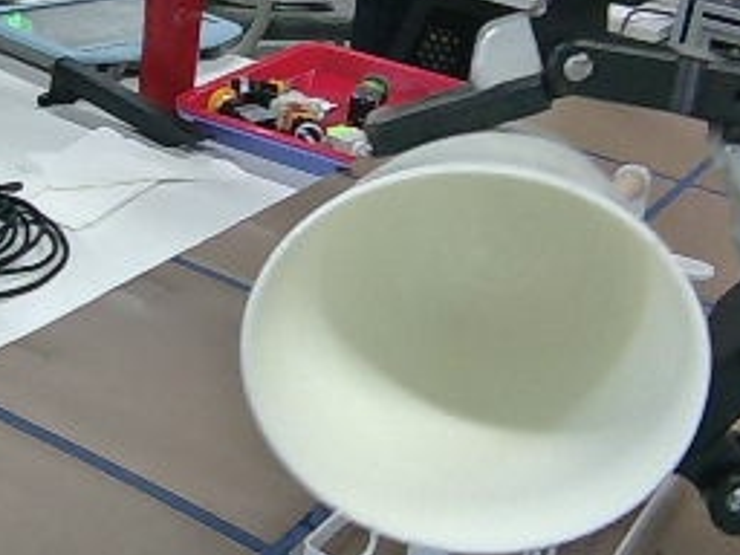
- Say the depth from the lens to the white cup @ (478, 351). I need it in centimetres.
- 30.9 centimetres
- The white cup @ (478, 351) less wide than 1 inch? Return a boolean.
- False
